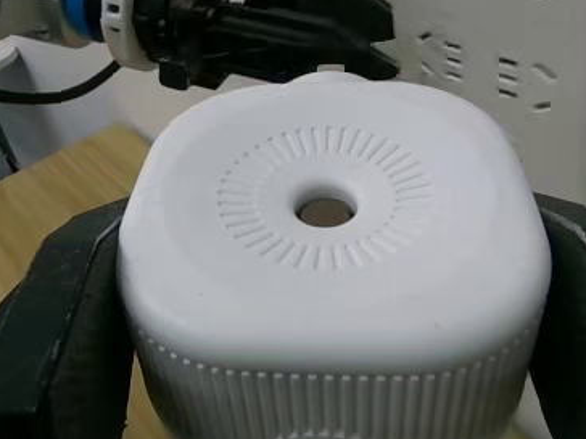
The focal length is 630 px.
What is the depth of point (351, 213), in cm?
8.9
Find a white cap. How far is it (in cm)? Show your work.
Pixel: (334, 370)
Edge pixels: (120, 279), (538, 315)
Apparent span = √((538 - 120)² + (315 - 279)²) = 420 px
Physical span ≈ 4.8 cm
Distance from the camera = focal length · physical span / apparent span = 630 · 4.8 / 420 = 7.2 cm
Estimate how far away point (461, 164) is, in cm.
8.6
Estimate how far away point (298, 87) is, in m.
0.105
